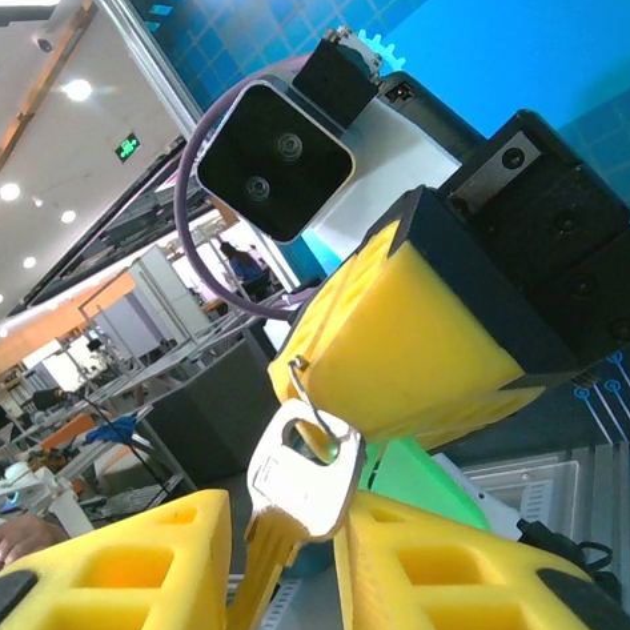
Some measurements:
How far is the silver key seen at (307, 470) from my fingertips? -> 9 millimeters
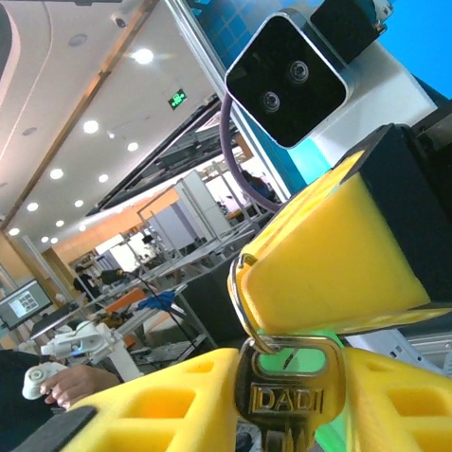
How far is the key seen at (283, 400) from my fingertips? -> 13 millimeters
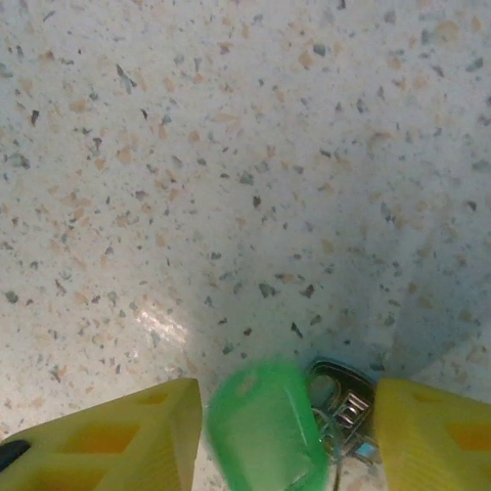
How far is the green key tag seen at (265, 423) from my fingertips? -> 10 millimeters
